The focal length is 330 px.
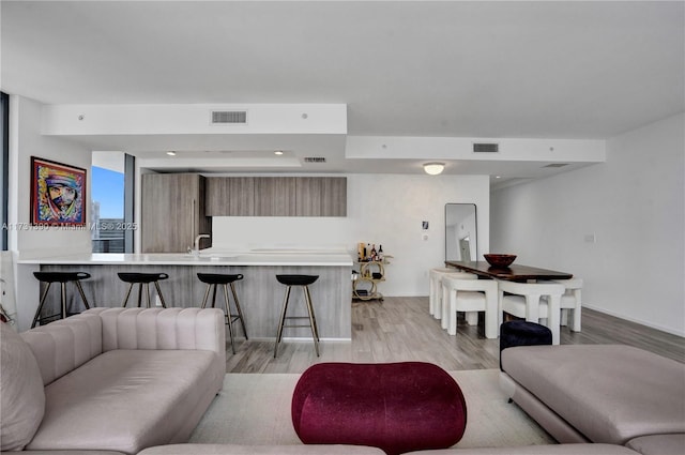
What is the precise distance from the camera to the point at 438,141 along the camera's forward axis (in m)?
5.05

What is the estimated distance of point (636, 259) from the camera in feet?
15.2

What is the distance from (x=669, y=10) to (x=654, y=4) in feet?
0.47

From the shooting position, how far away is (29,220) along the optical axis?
12.1 feet

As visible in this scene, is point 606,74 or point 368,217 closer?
point 606,74

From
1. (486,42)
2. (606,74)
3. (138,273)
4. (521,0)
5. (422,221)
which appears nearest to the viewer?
(521,0)

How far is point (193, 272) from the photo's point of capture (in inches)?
153

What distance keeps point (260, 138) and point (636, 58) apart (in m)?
3.64

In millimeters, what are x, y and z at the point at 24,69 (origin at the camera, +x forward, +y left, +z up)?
(3000, 2879, 1432)

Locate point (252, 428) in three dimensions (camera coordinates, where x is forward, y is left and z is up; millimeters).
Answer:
(2057, 561, -1247)

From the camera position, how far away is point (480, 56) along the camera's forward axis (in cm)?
269

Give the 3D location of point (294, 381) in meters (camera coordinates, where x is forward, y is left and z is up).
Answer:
(2.71, 0.39, -1.26)

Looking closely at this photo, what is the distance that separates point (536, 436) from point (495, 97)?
3069 millimetres

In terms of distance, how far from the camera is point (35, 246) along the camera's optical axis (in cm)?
376

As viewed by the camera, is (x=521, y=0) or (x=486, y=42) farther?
(x=486, y=42)

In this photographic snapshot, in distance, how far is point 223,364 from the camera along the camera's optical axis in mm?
2416

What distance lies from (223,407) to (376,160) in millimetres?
3942

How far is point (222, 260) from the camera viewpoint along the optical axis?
12.3 feet

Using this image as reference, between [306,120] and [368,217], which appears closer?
[306,120]

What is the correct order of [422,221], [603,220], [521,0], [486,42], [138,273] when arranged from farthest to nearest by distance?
[422,221], [603,220], [138,273], [486,42], [521,0]

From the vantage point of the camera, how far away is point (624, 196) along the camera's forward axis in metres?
4.84

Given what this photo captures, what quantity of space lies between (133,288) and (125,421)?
3040 millimetres

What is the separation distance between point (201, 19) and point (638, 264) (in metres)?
5.89
